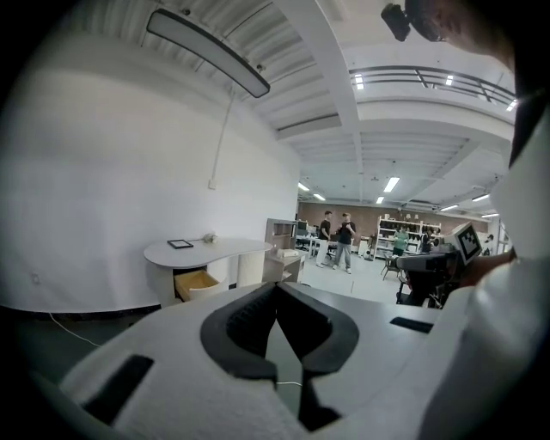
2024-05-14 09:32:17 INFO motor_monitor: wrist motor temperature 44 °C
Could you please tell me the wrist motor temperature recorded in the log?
44 °C
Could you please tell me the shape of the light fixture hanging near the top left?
Long and rectangular
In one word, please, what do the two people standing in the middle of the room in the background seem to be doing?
Talking
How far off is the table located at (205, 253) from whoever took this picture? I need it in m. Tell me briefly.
0.9 m.
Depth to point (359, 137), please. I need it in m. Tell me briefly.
Close to 1.6 m.
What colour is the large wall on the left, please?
White
